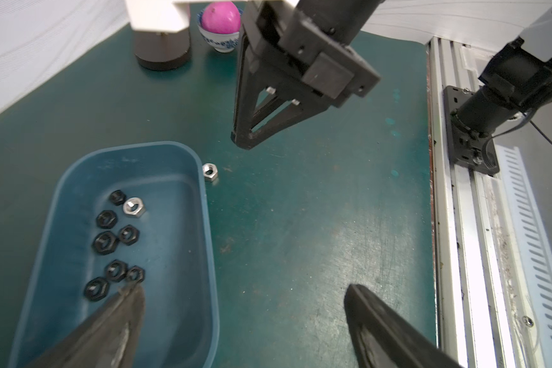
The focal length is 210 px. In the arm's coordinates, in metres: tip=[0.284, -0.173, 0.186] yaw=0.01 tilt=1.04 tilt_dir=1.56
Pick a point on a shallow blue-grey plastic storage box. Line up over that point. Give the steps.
Shallow blue-grey plastic storage box: pixel (156, 171)
Going straight down, the gripper lands at: (239, 311)
Offset right in the picture ≈ -0.121 m
Offset up in the picture ≈ 0.160 m
Picture right, in the arm's axes = (cos(yaw), sin(yaw)) = (cos(0.01), sin(0.01)) = (1.000, 0.010)
Picture up, in the arm's axes = (-sin(yaw), cos(yaw)) = (-0.010, 1.000)
Move = offset right · picture right + offset up · picture up = -0.121 · (1.000, 0.010) + 0.160 · (-0.010, 1.000) = (-0.123, 0.159) m
New position = tip + move = (0.284, -0.173) + (-0.123, 0.159) = (0.161, -0.014) m
Distance to move = √((-0.123)² + 0.159²) = 0.201 m
Already lined up (within 0.02 m)? 0.201 ≥ 0.02, so no
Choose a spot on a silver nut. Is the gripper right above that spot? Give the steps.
Silver nut: pixel (134, 209)
Going straight down, the gripper lands at: (239, 311)
Offset right in the picture ≈ -0.144 m
Offset up in the picture ≈ 0.111 m
Picture right, in the arm's axes = (cos(yaw), sin(yaw)) = (cos(0.01), sin(0.01)) = (1.000, 0.010)
Picture up, in the arm's axes = (-sin(yaw), cos(yaw)) = (-0.010, 1.000)
Move = offset right · picture right + offset up · picture up = -0.144 · (1.000, 0.010) + 0.111 · (-0.010, 1.000) = (-0.145, 0.110) m
New position = tip + move = (0.284, -0.173) + (-0.145, 0.110) = (0.139, -0.063) m
Distance to move = √((-0.145)² + 0.110²) = 0.182 m
Lined up (within 0.02 m)? 0.182 ≥ 0.02, so no
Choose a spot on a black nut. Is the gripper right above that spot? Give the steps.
Black nut: pixel (96, 288)
Going straight down, the gripper lands at: (239, 311)
Offset right in the picture ≈ -0.164 m
Offset up in the picture ≈ 0.022 m
Picture right, in the arm's axes = (cos(yaw), sin(yaw)) = (cos(0.01), sin(0.01)) = (1.000, 0.010)
Picture up, in the arm's axes = (-sin(yaw), cos(yaw)) = (-0.010, 1.000)
Move = offset right · picture right + offset up · picture up = -0.164 · (1.000, 0.010) + 0.022 · (-0.010, 1.000) = (-0.164, 0.020) m
New position = tip + move = (0.284, -0.173) + (-0.164, 0.020) = (0.120, -0.153) m
Distance to move = √((-0.164)² + 0.020²) = 0.165 m
Lined up (within 0.02 m)? 0.165 ≥ 0.02, so no
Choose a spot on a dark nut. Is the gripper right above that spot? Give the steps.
Dark nut: pixel (105, 244)
Going straight down, the gripper lands at: (239, 311)
Offset right in the picture ≈ -0.169 m
Offset up in the picture ≈ 0.068 m
Picture right, in the arm's axes = (cos(yaw), sin(yaw)) = (cos(0.01), sin(0.01)) = (1.000, 0.010)
Picture up, in the arm's axes = (-sin(yaw), cos(yaw)) = (-0.010, 1.000)
Move = offset right · picture right + offset up · picture up = -0.169 · (1.000, 0.010) + 0.068 · (-0.010, 1.000) = (-0.170, 0.066) m
New position = tip + move = (0.284, -0.173) + (-0.170, 0.066) = (0.114, -0.107) m
Distance to move = √((-0.170)² + 0.066²) = 0.182 m
Lined up (within 0.02 m)? 0.182 ≥ 0.02, so no
